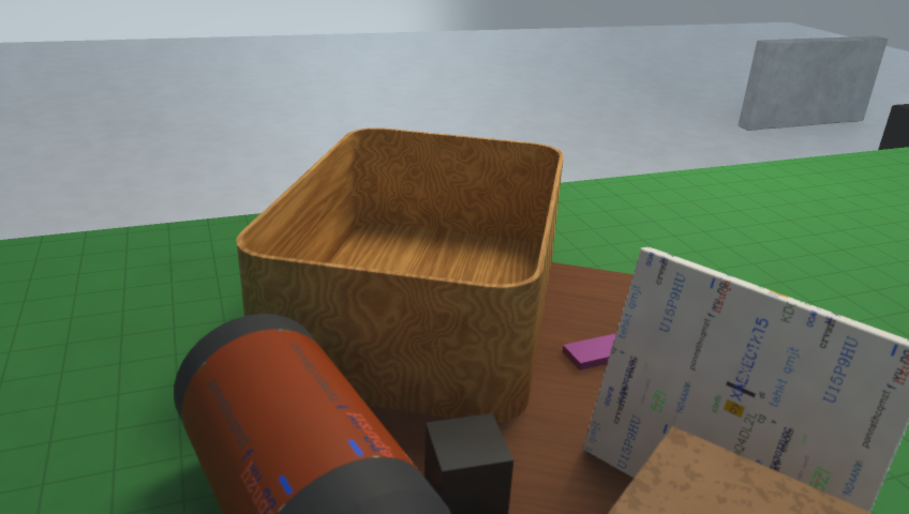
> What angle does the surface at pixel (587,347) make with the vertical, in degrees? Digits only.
90
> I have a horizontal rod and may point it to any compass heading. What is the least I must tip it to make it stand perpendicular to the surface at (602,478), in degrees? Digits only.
90
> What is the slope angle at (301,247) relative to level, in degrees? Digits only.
90
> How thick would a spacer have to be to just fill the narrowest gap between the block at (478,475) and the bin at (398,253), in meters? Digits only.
0.030
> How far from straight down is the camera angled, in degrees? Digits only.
63
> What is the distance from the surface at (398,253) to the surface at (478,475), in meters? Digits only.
0.255
